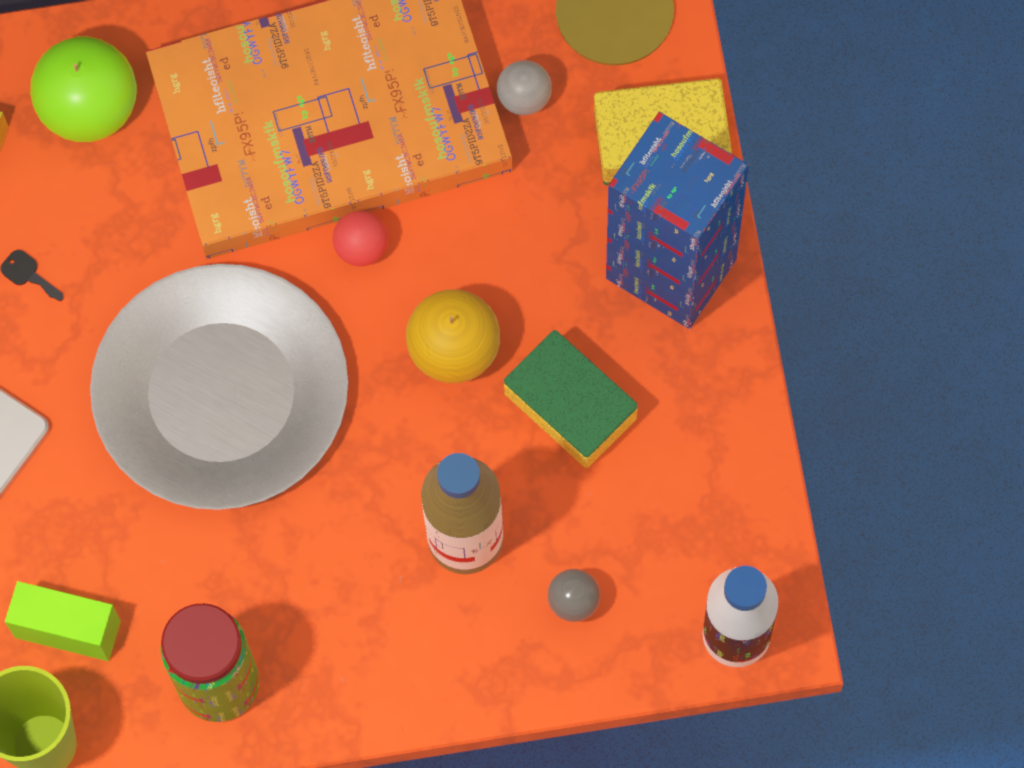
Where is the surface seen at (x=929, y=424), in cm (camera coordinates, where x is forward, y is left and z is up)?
(352.0, -42.3, -4.1)

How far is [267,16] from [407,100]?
0.131m

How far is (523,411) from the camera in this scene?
2647 millimetres

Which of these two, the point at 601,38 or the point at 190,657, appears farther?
the point at 601,38

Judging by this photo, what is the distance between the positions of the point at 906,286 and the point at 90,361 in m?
1.159

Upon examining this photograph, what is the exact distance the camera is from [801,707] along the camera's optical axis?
135.14 inches

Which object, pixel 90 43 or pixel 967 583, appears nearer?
pixel 90 43

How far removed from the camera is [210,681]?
8.073ft

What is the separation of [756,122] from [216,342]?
109.8cm

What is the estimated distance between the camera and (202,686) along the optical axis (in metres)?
2.469

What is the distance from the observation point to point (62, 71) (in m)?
2.662

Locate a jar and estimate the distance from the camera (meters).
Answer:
(209, 662), 2.456 meters

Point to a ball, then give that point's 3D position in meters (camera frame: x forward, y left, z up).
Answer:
(573,595), at (2.564, -0.045, -0.156)

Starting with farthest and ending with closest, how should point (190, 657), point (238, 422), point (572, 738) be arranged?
point (572, 738) → point (238, 422) → point (190, 657)

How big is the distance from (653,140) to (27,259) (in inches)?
20.47

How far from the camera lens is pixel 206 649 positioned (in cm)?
245.9

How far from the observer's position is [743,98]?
11.916 ft

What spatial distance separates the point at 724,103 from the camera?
2.686 metres

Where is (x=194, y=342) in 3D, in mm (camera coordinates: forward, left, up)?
(2667, 244, 32)
